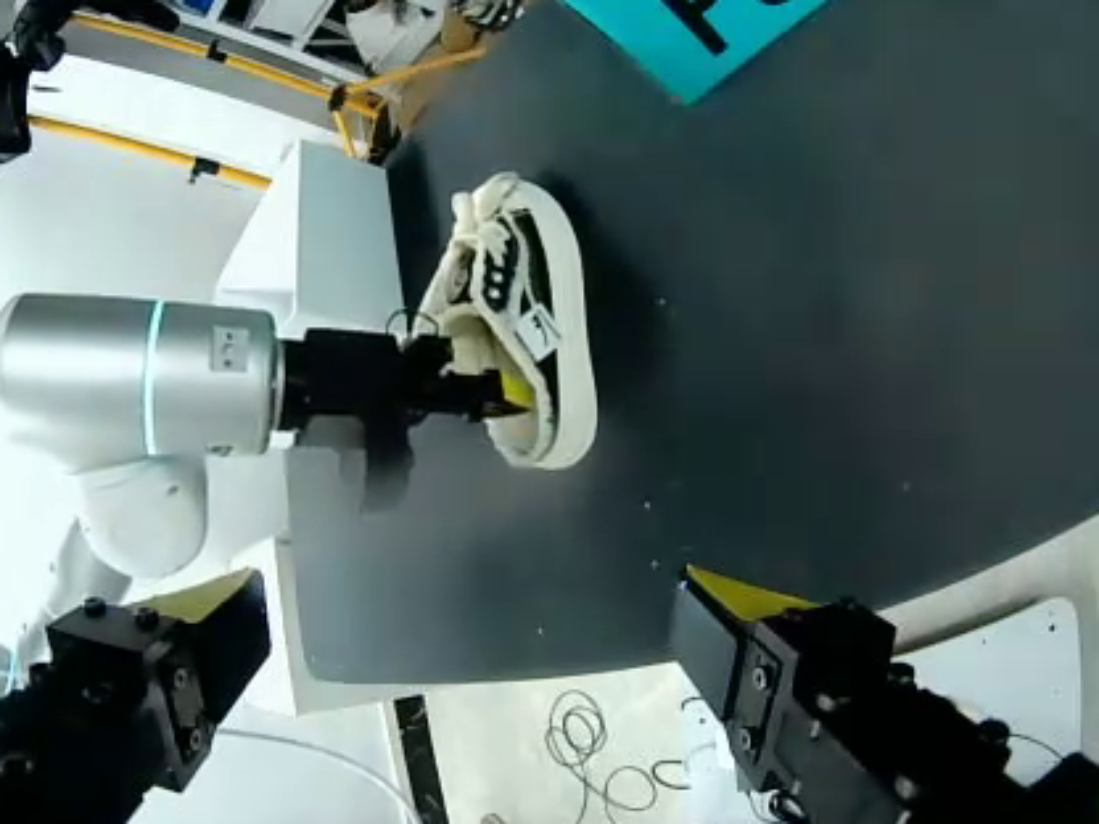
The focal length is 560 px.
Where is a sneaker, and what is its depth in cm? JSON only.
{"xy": [503, 297], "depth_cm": 39.7}
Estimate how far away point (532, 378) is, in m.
0.391
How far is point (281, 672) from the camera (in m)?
1.143
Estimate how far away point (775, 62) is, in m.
0.317
